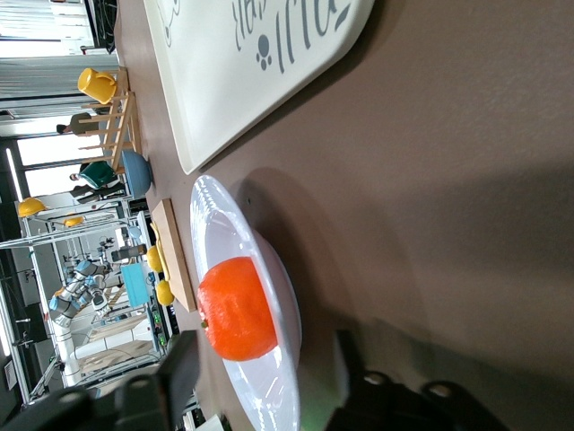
left or right to line up w/ the orange? -> left
How far is the orange beyond where the jaws currently end, along the gripper axis (centimetres)? Leave out the unit. -> 6.0
